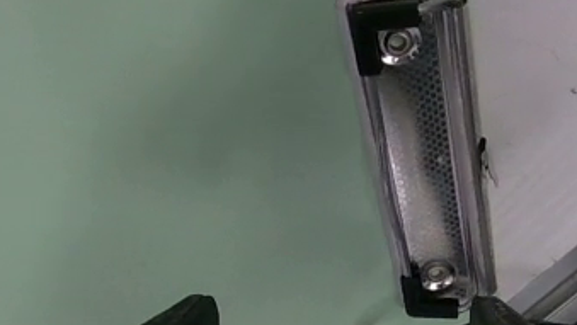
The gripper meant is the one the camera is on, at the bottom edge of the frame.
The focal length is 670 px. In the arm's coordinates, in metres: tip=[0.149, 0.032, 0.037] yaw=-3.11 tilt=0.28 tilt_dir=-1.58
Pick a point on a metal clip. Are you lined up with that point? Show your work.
Metal clip: pixel (421, 142)
Where the gripper would land: (344, 201)
Error right in the picture: about 0.020 m
Error up in the picture: about 0.021 m
Picture right, in the arm's axes = (cos(yaw), sin(yaw)) = (cos(-3.11), sin(-3.11)) = (-1.000, -0.032)
Picture up, in the arm's axes = (-sin(yaw), cos(yaw)) = (0.032, -1.000)
Move = error right * picture right + error up * picture up = 0.020 * (-1.000, -0.032) + 0.021 * (0.032, -1.000) = (-0.019, -0.022) m
Target = tip + move = (0.149, 0.032) + (-0.019, -0.022) = (0.130, 0.010) m
Length of the move = sqrt((-0.019)^2 + (-0.022)^2) = 0.029 m
Lined up (within 0.02 m)? 0.029 >= 0.02, so no
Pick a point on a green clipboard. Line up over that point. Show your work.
Green clipboard: pixel (72, 75)
Where the gripper would land: (344, 201)
Error right in the picture: about -0.067 m
Error up in the picture: about 0.039 m
Picture right, in the arm's axes = (cos(yaw), sin(yaw)) = (cos(-3.11), sin(-3.11)) = (-1.000, -0.032)
Picture up, in the arm's axes = (-sin(yaw), cos(yaw)) = (0.032, -1.000)
Move = error right * picture right + error up * picture up = -0.067 * (-1.000, -0.032) + 0.039 * (0.032, -1.000) = (0.068, -0.037) m
Target = tip + move = (0.149, 0.032) + (0.068, -0.037) = (0.217, -0.005) m
Length of the move = sqrt(0.068^2 + (-0.037)^2) = 0.077 m
Lined up already (within 0.02 m)? 0.077 >= 0.02, so no
